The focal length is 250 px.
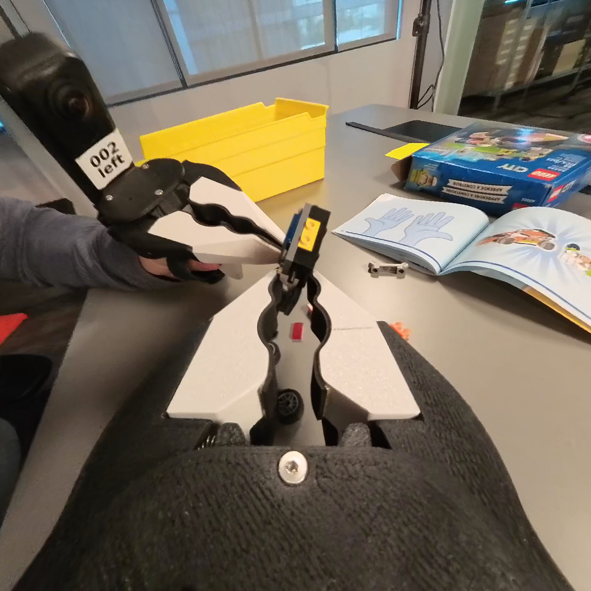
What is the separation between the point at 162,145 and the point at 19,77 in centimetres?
40.0

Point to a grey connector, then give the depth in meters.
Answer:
[387,268], 0.245 meters

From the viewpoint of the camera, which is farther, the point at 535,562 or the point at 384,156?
the point at 384,156

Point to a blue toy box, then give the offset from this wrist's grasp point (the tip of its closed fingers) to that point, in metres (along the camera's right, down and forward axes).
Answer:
(499, 169), offset (0.218, -0.121, 0.111)

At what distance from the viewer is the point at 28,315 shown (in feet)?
4.857

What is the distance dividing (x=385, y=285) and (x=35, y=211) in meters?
0.384

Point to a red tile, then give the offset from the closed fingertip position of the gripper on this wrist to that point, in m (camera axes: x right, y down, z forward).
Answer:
[296, 331], offset (0.002, 0.044, 0.057)

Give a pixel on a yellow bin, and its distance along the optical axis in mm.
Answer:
(239, 150), 347 mm

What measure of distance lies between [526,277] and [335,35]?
342.1 cm

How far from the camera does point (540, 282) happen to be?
0.177 m

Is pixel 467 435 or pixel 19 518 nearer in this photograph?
pixel 467 435

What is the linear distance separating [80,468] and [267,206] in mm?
360

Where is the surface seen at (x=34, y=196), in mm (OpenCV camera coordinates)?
(-2359, -899, 2245)

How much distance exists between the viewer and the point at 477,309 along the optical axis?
0.200 m

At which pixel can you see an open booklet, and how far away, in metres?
(416, 230), 0.260 metres

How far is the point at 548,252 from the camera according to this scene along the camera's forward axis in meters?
0.191

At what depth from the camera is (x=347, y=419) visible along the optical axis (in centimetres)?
6.8

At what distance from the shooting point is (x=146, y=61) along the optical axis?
81.82 inches

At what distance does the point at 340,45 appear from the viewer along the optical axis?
2513mm

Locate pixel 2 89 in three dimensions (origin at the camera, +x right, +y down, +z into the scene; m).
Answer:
(-0.146, -0.103, 0.124)

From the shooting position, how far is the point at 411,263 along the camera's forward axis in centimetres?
24.8

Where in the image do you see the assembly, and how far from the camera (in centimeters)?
(308, 236), 11.1 centimeters

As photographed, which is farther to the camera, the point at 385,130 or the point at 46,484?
the point at 385,130
